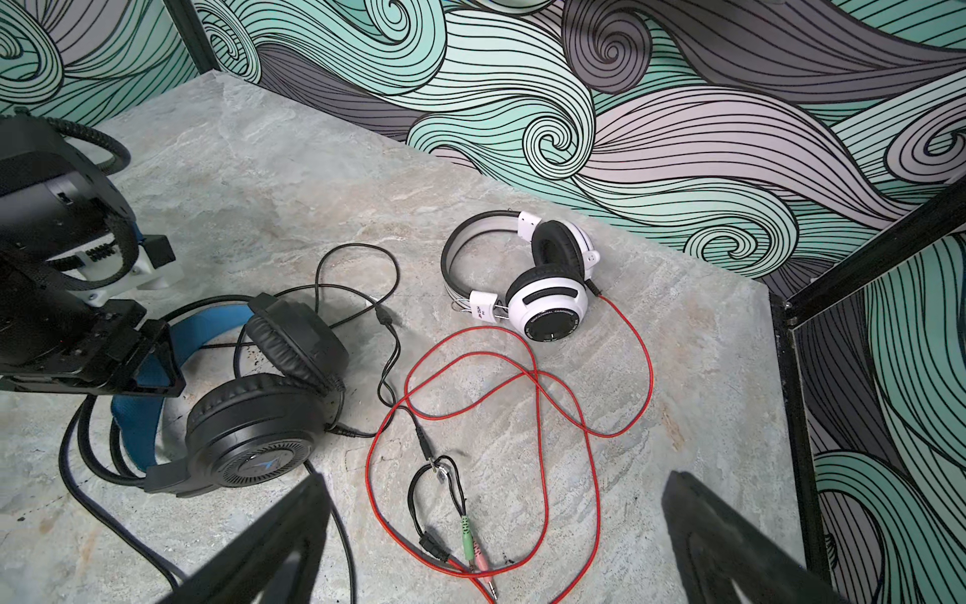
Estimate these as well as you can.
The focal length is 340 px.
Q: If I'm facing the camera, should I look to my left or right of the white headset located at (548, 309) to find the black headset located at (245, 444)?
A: Right
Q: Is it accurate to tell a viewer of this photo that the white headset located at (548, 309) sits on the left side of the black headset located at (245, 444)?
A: No
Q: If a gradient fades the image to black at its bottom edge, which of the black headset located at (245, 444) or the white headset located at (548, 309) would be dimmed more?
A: The black headset
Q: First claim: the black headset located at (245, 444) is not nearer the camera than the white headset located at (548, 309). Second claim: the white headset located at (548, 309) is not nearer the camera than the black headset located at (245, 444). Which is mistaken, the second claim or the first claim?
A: The first claim
